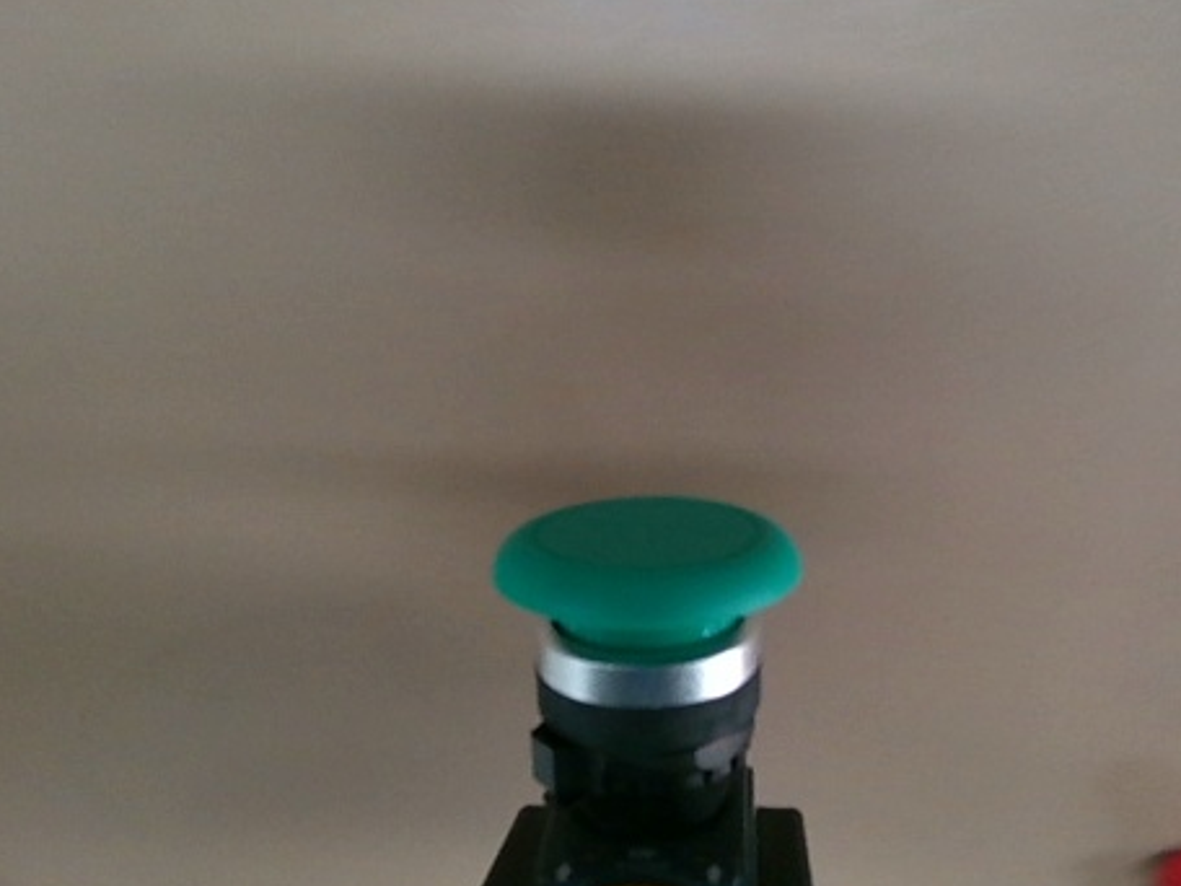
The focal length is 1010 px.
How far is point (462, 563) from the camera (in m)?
0.320
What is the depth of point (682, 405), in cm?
30.1
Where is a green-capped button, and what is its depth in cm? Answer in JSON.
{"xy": [641, 579], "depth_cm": 13.1}
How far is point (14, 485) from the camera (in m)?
0.303
